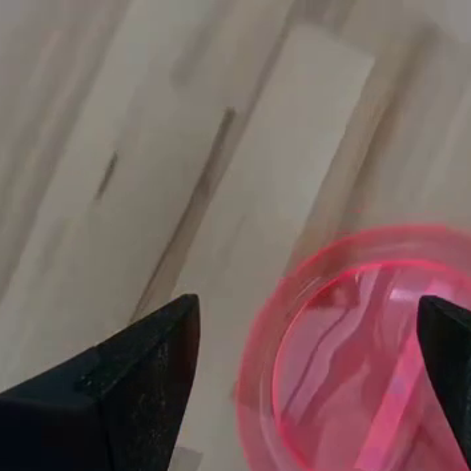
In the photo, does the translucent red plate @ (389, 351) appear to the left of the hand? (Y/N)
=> N
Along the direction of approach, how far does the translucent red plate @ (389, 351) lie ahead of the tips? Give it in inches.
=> 3.1
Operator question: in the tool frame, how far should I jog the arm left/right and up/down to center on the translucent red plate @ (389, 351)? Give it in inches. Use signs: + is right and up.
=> [1.7, -2.5]
